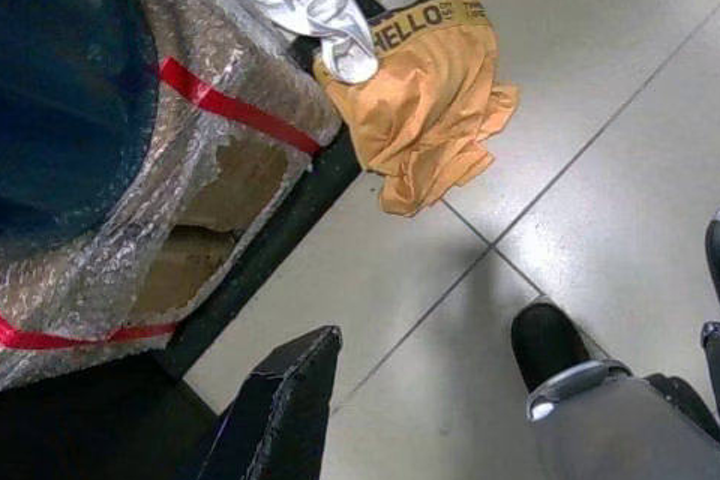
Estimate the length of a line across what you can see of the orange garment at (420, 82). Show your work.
True size ≈ 17.8 cm
Edge pixels: (387, 16), (469, 180)
Size in pixels = sqrt((469 - 387)^2 + (180 - 16)^2) = 183 px
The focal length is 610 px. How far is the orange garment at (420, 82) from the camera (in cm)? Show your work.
Distance = focal length * true size / size in pixels = 610 * 17.8 / 183 = 59.3 cm
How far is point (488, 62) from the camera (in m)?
0.605
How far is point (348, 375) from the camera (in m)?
0.657
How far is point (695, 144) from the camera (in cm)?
61.1
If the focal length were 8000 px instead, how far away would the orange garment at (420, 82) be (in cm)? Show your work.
Distance = focal length * true size / size in pixels = 8000 * 17.8 / 183 = 778.1 cm
